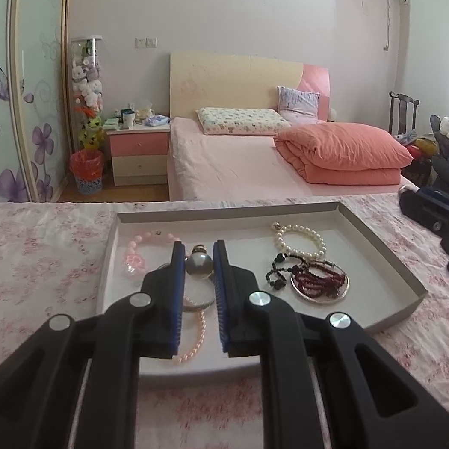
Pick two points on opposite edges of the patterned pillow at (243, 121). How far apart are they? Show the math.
Actual size ~ 65.0 cm
Edge pixels: (199, 120), (287, 122)
Size in the image = sqrt((287 - 199)**2 + (122 - 120)**2) = 88 px
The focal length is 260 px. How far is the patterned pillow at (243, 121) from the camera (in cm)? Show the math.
Distance from the camera = focal length * actual size / size in the image = 260 * 65.0 / 88 = 192.0 cm
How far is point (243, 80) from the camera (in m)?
2.065
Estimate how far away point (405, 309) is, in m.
0.174
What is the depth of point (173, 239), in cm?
31.1
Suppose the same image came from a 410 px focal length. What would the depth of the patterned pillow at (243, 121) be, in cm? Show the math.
Distance from the camera = focal length * actual size / size in the image = 410 * 65.0 / 88 = 302.8 cm
